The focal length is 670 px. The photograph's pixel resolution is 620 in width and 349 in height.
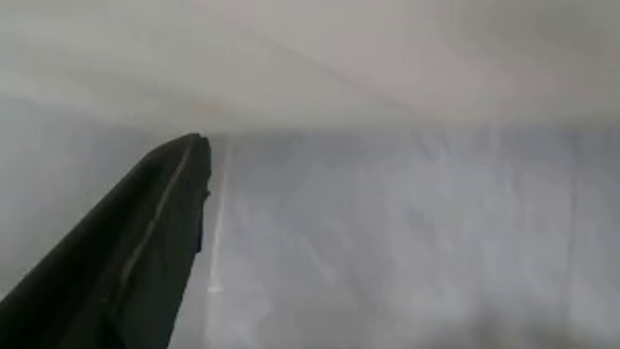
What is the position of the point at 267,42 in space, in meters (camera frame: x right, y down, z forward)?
(-0.027, -0.093, 0.482)

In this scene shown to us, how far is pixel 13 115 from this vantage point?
0.82m

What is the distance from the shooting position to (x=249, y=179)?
1.05 metres

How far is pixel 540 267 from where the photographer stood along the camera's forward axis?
74.2cm

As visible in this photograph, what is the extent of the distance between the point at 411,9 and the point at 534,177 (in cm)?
43.8

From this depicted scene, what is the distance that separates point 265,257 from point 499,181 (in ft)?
1.25

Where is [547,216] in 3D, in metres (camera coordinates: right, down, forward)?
(0.276, 0.050, 0.746)

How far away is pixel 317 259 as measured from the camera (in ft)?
3.12

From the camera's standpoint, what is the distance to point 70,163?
87.7 centimetres

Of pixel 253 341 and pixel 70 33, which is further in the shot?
pixel 253 341

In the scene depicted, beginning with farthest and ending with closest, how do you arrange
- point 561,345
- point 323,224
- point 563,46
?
point 323,224
point 561,345
point 563,46

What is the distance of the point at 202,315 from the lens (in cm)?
103.5

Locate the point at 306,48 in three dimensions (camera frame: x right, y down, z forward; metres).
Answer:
(0.000, -0.089, 0.480)

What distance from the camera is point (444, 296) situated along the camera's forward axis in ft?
2.67

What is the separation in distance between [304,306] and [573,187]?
412 millimetres

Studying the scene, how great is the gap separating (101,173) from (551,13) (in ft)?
2.22

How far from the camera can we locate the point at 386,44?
0.45 metres

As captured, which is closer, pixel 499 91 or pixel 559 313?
pixel 499 91

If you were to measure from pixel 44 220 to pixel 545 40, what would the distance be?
2.159 ft

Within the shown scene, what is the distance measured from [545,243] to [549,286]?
0.163 feet

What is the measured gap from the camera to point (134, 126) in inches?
33.28

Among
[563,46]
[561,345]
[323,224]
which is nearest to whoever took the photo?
[563,46]

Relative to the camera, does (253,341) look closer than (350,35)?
No
